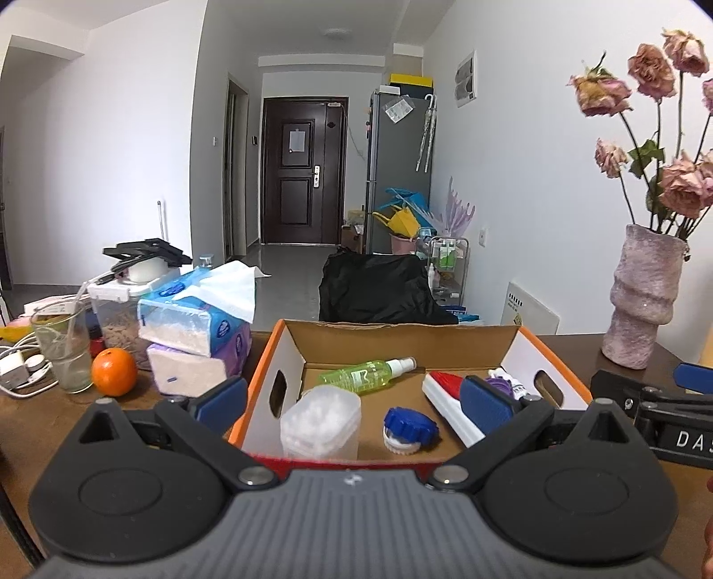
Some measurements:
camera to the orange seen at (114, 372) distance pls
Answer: 31.4 cm.
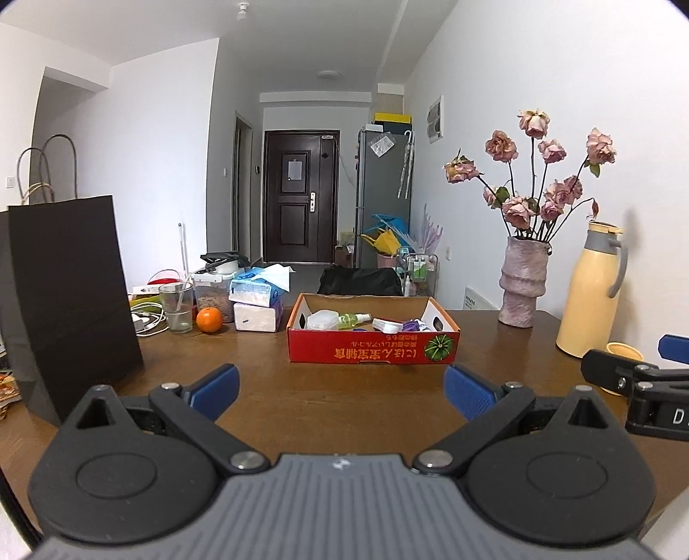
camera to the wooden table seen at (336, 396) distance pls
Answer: 49.8 cm.
